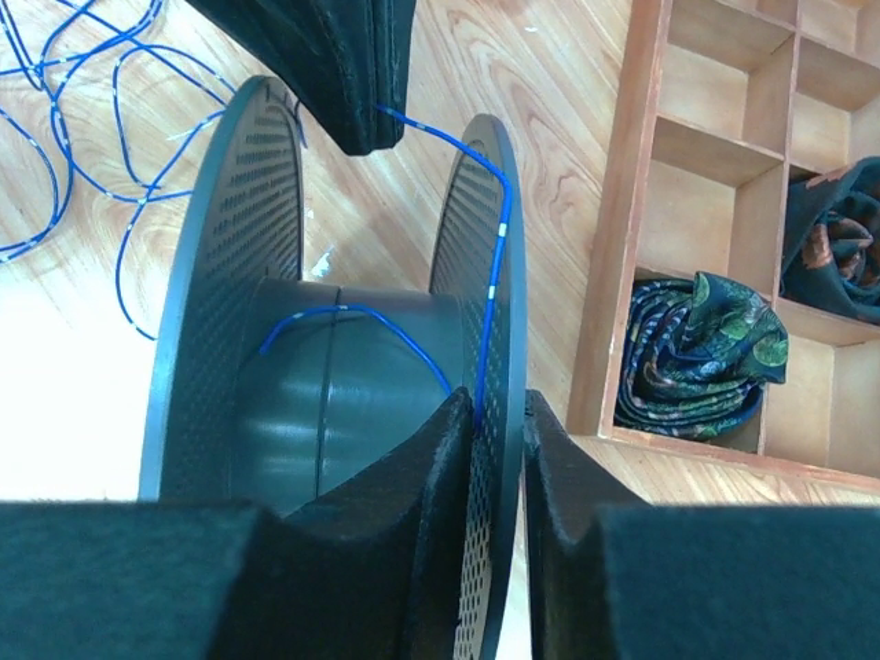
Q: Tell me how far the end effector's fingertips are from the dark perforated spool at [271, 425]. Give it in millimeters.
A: 64 mm
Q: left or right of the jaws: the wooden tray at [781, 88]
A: right
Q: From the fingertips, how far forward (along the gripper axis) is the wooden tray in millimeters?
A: 254 mm
